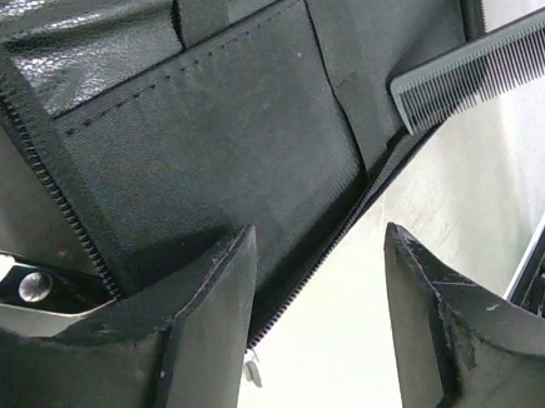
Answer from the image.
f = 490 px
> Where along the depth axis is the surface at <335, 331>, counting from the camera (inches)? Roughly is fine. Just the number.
9
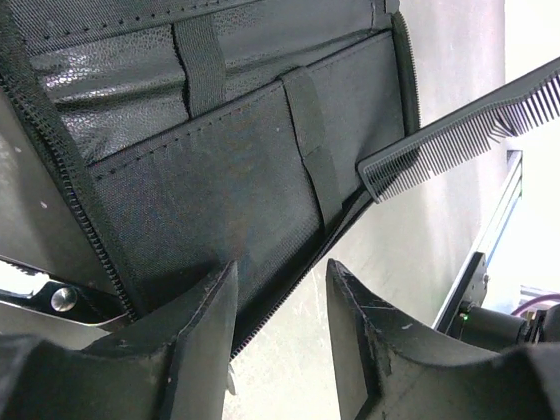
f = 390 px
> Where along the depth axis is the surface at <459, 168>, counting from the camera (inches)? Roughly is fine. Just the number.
15
